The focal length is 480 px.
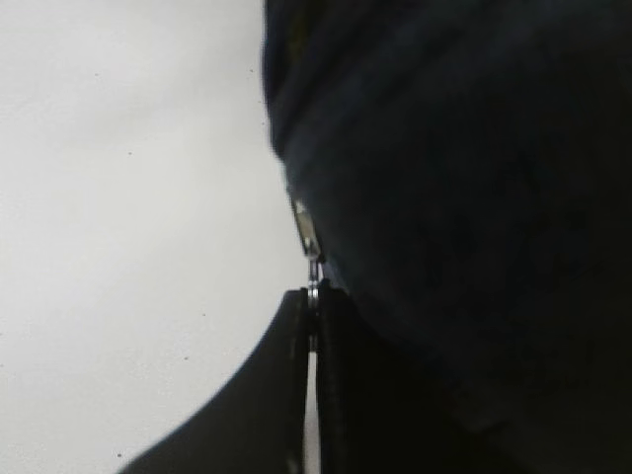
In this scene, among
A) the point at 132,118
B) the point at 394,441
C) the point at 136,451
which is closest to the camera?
the point at 394,441

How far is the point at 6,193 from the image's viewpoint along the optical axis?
20.8 cm

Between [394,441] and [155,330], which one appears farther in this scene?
[155,330]

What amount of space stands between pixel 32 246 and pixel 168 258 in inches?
2.21

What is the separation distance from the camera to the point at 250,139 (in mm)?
216

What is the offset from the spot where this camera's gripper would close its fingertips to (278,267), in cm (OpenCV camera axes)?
(-1.4, -0.7, 6.8)

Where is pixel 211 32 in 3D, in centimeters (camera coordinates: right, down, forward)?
(-5.3, -9.4, 24.5)

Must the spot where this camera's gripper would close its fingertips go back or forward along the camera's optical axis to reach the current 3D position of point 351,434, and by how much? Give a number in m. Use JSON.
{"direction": "back", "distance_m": 0.057}

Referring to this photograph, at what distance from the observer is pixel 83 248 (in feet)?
0.645

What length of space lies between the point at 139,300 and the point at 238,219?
0.160 feet

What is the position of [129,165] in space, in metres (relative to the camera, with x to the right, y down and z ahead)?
(-0.082, -0.023, 0.213)

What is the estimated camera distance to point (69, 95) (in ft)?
0.757

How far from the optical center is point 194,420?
0.068 metres

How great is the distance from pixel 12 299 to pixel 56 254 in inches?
0.89

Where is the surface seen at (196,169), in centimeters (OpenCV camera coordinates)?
(-5.3, -2.2, 21.1)

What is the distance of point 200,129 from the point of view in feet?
0.720

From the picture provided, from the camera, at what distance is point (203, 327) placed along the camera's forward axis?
18.1cm

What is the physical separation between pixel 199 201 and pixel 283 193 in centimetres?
3.5

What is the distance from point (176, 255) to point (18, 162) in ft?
0.286

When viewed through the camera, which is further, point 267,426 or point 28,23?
point 28,23

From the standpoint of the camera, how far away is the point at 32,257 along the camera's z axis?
0.195 m

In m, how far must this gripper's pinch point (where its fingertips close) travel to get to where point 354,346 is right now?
0.033

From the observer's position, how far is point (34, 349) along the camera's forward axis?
0.591ft

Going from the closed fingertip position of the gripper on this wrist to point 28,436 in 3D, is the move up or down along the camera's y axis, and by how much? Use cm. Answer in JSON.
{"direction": "down", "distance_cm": 4.9}

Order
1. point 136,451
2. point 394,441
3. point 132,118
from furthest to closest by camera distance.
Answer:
1. point 132,118
2. point 136,451
3. point 394,441

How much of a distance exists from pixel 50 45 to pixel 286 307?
21.7 cm

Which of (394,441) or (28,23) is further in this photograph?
(28,23)
